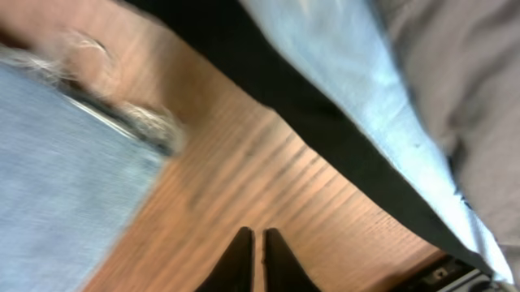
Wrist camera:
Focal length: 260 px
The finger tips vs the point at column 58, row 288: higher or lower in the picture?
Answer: higher
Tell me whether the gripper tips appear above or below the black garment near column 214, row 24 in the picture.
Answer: below
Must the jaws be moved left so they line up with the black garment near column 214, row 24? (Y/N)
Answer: Y
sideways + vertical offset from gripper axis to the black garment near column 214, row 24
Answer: left by 0.7 inches, up by 2.8 inches
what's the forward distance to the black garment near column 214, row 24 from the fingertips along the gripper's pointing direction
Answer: 1.6 inches
